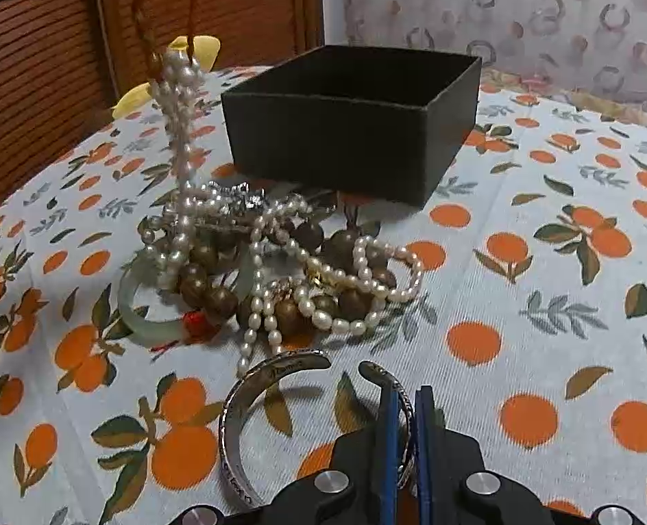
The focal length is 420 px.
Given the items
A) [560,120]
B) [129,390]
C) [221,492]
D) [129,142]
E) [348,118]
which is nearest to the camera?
[221,492]

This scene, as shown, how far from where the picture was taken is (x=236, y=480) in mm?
117

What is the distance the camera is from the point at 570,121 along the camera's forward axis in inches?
11.95

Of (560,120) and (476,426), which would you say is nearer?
(476,426)

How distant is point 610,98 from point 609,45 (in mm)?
273

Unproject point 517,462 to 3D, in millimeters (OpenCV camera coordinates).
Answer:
(59, 63, 112)

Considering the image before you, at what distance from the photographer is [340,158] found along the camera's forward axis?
22.4 cm

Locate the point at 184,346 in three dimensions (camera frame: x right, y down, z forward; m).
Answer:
(-0.060, 0.034, 0.169)

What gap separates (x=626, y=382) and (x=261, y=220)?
0.535 feet

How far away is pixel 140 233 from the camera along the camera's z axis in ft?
0.788

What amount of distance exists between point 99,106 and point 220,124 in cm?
69.2

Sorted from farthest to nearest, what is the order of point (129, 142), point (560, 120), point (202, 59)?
point (202, 59) > point (129, 142) > point (560, 120)

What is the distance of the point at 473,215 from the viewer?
0.211m

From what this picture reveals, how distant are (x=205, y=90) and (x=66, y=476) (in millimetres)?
436

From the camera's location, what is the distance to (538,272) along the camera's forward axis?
0.572 feet

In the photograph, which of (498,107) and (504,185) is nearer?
(504,185)

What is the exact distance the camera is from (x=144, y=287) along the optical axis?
7.94 inches

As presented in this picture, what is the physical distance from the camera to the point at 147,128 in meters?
0.389

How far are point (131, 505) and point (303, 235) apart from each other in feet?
0.422

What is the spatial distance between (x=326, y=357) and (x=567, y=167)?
210 mm

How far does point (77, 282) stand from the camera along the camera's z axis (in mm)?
215

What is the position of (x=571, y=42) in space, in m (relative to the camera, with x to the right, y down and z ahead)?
(1.096, -1.083, 1.545)

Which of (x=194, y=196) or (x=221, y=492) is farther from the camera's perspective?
(x=194, y=196)
